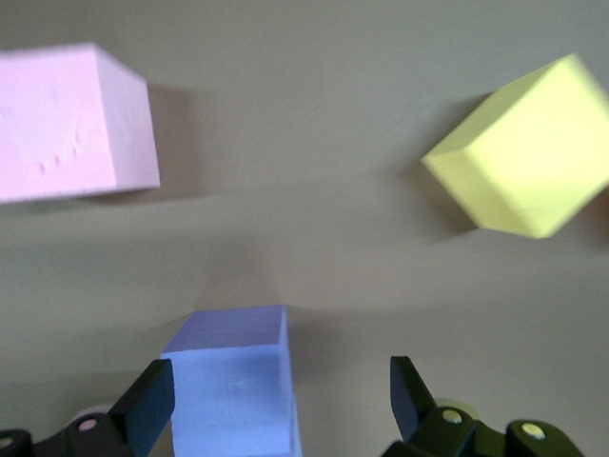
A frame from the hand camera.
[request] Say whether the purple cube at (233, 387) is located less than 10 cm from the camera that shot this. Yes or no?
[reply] no
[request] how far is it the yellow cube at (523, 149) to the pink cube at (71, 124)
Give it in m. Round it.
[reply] 0.21 m
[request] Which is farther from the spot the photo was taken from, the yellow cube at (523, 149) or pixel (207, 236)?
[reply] pixel (207, 236)
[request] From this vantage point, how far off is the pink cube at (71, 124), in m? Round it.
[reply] 0.16 m
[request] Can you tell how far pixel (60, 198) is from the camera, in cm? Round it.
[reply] 23 cm
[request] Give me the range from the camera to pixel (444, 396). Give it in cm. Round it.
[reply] 25 cm
